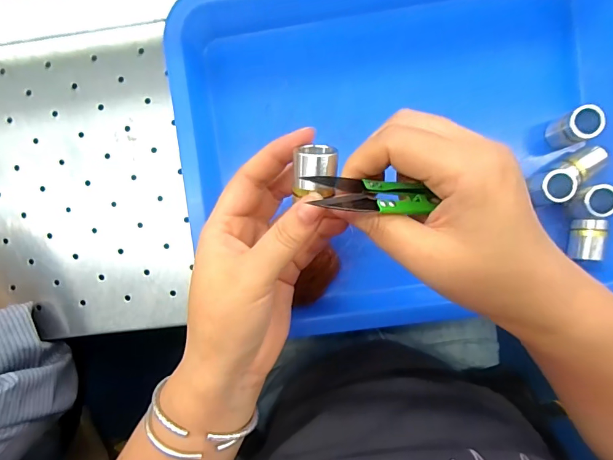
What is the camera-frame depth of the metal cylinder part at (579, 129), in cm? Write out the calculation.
Opposite edges: (548, 145), (603, 111)
Real span parallel to the image plane ≈ 4.7 cm
Span in the image = √((603 - 548)² + (145 - 111)²) = 65 px
Focal length ≈ 390 px
Distance from the camera = focal length · real span / span in the image = 390 · 4.7 / 65 = 28.2 cm
